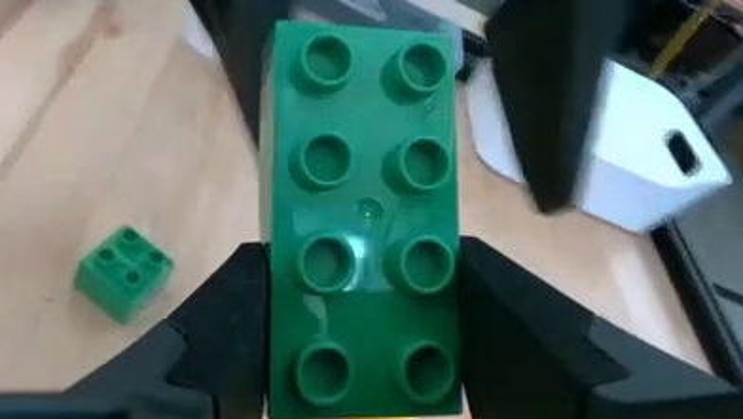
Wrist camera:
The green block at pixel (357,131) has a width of 0.03 metres.
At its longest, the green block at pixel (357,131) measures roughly 0.06 metres.
